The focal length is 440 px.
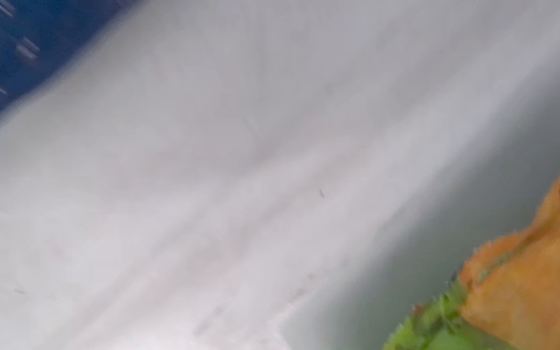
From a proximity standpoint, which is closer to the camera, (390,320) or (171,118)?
(171,118)

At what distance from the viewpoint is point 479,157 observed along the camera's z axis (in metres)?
0.170

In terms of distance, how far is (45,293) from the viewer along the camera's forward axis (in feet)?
0.454

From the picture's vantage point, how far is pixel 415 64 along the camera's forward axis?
160 mm

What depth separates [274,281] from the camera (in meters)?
0.159

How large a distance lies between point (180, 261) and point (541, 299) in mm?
112

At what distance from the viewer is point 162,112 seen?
141mm

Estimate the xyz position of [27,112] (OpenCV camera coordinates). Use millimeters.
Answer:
(-81, -20, 130)

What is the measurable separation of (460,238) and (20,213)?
6.00 inches

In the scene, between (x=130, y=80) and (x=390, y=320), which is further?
(x=390, y=320)

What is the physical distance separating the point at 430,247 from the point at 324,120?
0.058 meters

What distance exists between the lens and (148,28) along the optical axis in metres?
0.137

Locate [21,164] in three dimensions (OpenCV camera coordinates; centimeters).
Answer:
(-8.5, -0.4, 13.1)

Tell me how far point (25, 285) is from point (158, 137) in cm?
6.8

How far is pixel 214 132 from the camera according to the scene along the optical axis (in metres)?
0.146

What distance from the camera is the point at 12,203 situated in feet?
0.432

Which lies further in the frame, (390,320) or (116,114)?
(390,320)

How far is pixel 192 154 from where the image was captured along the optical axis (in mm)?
145

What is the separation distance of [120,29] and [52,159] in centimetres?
4.4

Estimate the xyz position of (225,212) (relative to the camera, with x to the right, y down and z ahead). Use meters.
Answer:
(-0.020, 0.012, 0.151)

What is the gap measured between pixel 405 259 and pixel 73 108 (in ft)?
0.405
